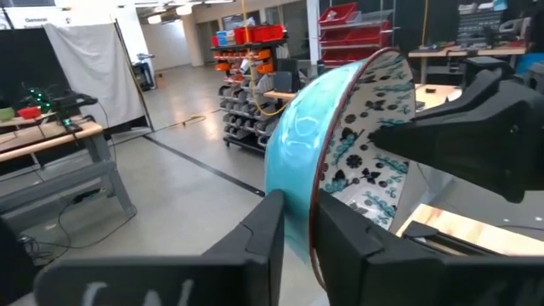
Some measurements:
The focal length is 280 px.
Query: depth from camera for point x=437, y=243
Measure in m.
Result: I'd say 0.614m.
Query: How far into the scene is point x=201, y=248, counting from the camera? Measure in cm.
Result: That's 192.7cm.
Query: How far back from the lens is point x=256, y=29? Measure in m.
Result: Estimated at 2.532m.
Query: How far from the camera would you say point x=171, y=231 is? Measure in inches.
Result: I'd say 84.4in.
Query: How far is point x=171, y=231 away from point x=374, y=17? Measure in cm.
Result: About 512.5cm.
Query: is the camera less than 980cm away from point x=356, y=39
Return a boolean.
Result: true
